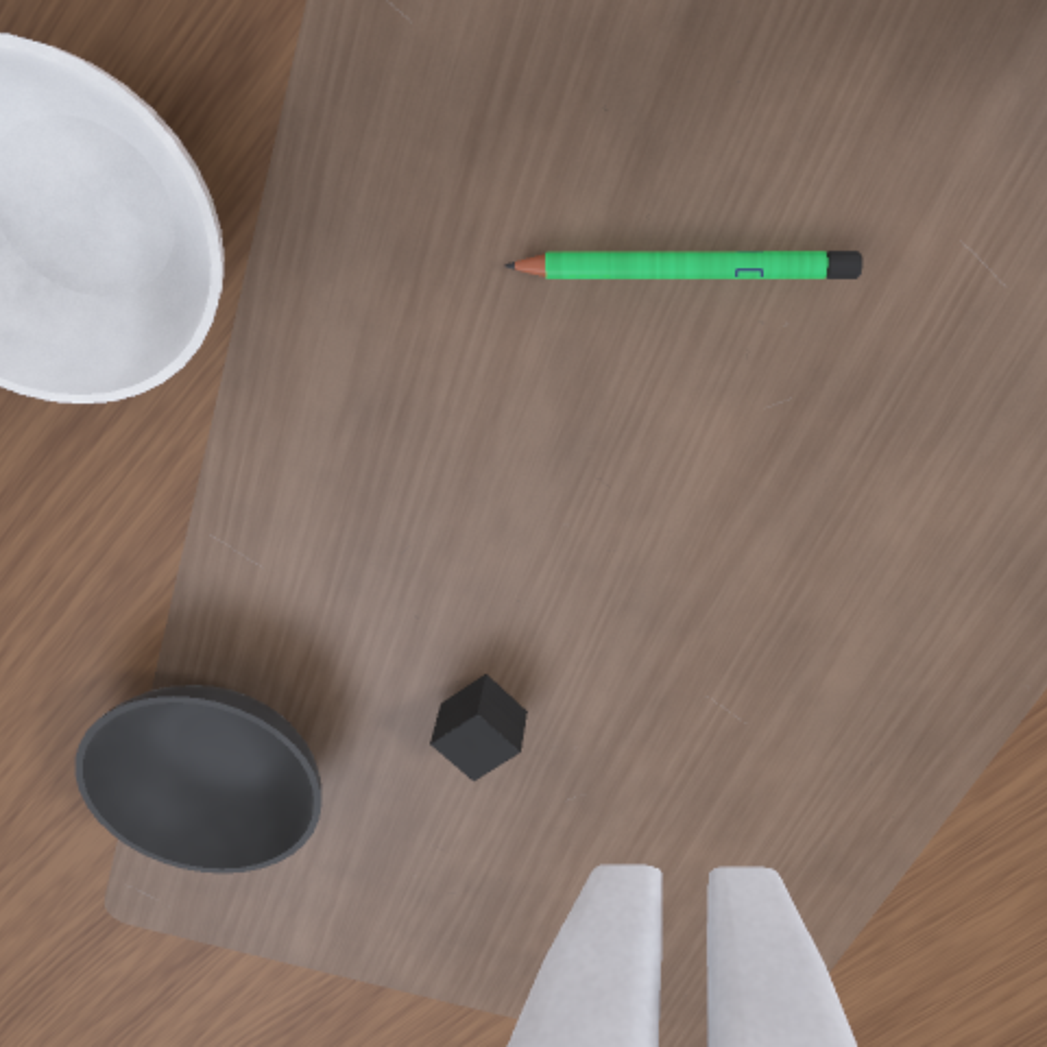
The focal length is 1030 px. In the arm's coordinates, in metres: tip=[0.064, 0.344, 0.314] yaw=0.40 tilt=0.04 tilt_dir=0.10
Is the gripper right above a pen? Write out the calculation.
Pen: pixel (694, 265)
Spot straight below the gripper: (659, 238)
Offset right in the picture ≈ 0.013 m
Offset up in the picture ≈ -0.006 m
Picture right, in the arm's axes = (cos(yaw), sin(yaw)) = (cos(0.40), sin(0.40)) = (0.921, 0.389)
Picture up, in the arm's axes = (-sin(yaw), cos(yaw)) = (-0.389, 0.921)
Move = offset right × picture right + offset up × picture up = 0.013 × (0.921, 0.389) + (-0.006) × (-0.389, 0.921) = (0.014, 0.000) m
New position = tip + move = (0.064, 0.344) + (0.014, 0.000) = (0.078, 0.344) m
Length of the move = √(0.014² + 0.000²) = 0.014 m
Lined up (within 0.02 m)? 0.014 < 0.02, so yes
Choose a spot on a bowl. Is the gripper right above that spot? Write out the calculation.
Bowl: pixel (29, 217)
Spot straight below the gripper: (659, 238)
Offset right in the picture ≈ -0.203 m
Offset up in the picture ≈ 0.009 m
Picture right, in the arm's axes = (cos(yaw), sin(yaw)) = (cos(0.40), sin(0.40)) = (0.921, 0.389)
Picture up, in the arm's axes = (-sin(yaw), cos(yaw)) = (-0.389, 0.921)
Move = offset right × picture right + offset up × picture up = -0.203 × (0.921, 0.389) + 0.009 × (-0.389, 0.921) = (-0.190, -0.071) m
New position = tip + move = (0.064, 0.344) + (-0.190, -0.071) = (-0.126, 0.273) m
Length of the move = √((-0.190)² + (-0.071)²) = 0.203 m
Lined up (within 0.02 m)? 0.203 ≥ 0.02, so no
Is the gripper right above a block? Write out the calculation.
Block: pixel (478, 727)
Spot straight below the gripper: (659, 238)
Offset right in the picture ≈ -0.072 m
Offset up in the picture ≈ -0.189 m
Picture right, in the arm's axes = (cos(yaw), sin(yaw)) = (cos(0.40), sin(0.40)) = (0.921, 0.389)
Picture up, in the arm's axes = (-sin(yaw), cos(yaw)) = (-0.389, 0.921)
Move = offset right × picture right + offset up × picture up = -0.072 × (0.921, 0.389) + (-0.189) × (-0.389, 0.921) = (0.007, -0.202) m
New position = tip + move = (0.064, 0.344) + (0.007, -0.202) = (0.071, 0.142) m
Length of the move = √(0.007² + (-0.202)²) = 0.202 m
Lined up (within 0.02 m)? 0.202 ≥ 0.02, so no
